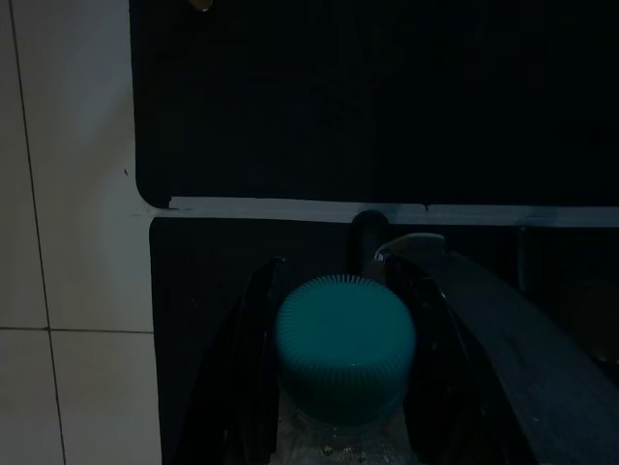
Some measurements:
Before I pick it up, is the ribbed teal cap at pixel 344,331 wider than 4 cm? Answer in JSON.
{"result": false}
